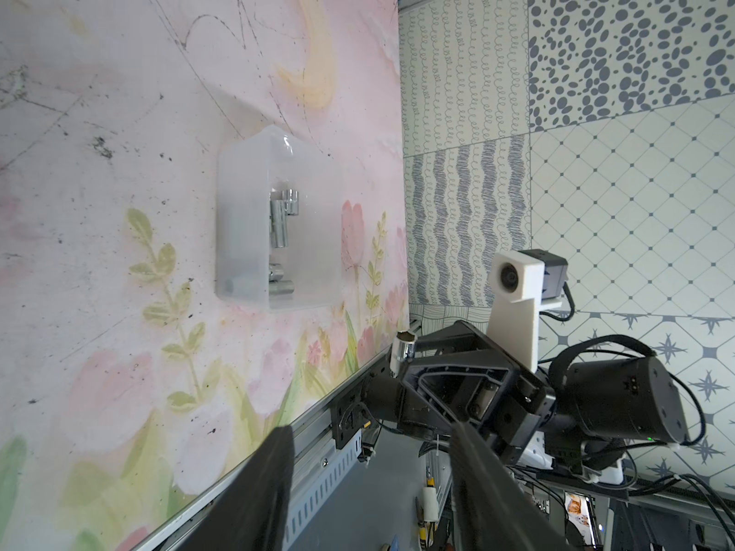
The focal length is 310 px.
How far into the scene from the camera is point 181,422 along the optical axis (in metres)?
0.260

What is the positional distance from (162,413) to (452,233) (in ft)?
2.132

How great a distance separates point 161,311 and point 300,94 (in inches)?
11.42

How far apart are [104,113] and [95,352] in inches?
5.99

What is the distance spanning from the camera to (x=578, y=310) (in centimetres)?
63.8

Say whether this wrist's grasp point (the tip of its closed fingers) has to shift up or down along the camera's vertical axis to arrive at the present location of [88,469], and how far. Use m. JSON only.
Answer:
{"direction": "down", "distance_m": 0.070}

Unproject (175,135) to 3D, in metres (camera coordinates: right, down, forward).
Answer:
(-0.157, -0.108, 0.252)

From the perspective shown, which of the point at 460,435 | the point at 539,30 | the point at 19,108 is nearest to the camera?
the point at 460,435

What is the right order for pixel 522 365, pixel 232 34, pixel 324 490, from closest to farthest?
pixel 522 365 → pixel 232 34 → pixel 324 490

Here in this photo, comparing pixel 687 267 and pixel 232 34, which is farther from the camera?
pixel 687 267

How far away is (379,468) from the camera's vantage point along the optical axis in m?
0.578

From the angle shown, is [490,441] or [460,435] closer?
[460,435]

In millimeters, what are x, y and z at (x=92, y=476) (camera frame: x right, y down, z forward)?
(-181, 124, 208)

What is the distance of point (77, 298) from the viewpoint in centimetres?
20.0

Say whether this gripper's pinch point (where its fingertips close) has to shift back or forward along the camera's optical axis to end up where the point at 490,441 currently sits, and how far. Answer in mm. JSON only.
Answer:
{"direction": "forward", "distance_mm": 133}

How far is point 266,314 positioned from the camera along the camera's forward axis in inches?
13.44

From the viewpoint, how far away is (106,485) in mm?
215

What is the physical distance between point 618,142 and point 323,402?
68.5 cm

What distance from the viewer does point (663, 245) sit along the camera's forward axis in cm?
56.1

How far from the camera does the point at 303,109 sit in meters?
0.392

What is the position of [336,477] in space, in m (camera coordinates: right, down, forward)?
(-0.044, 0.276, 0.457)

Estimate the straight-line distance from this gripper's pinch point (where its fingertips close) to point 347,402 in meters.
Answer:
0.399

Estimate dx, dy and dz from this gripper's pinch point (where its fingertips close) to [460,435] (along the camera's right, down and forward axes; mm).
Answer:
(26, -5, -7)

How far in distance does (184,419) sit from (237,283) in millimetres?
114

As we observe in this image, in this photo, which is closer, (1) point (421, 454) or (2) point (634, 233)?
(2) point (634, 233)

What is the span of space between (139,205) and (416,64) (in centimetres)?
72.6

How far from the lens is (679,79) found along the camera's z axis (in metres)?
0.523
